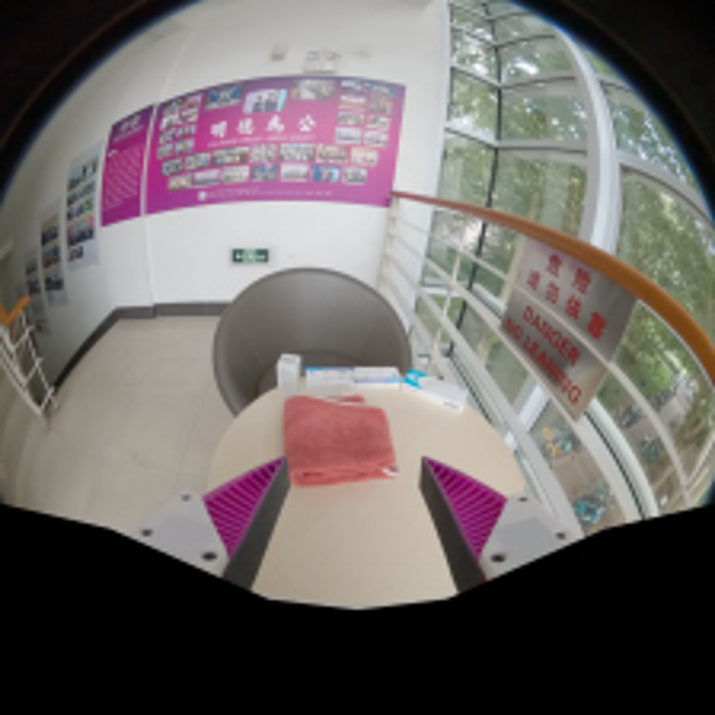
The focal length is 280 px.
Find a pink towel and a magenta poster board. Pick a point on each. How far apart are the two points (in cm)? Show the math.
Pink towel: at (336, 442), depth: about 44.9 cm
Magenta poster board: at (272, 138), depth: about 158.1 cm
Offset across the image: about 192.8 cm
Depth offset = 158.1 - 44.9 = 113.2 cm
Distance = sqrt(offset across the image^2 + depth offset^2) = sqrt(192.8^2 + 113.2^2) = 223.6 cm
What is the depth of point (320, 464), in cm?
40.8
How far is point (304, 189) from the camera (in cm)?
189.2
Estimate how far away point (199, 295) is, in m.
2.267
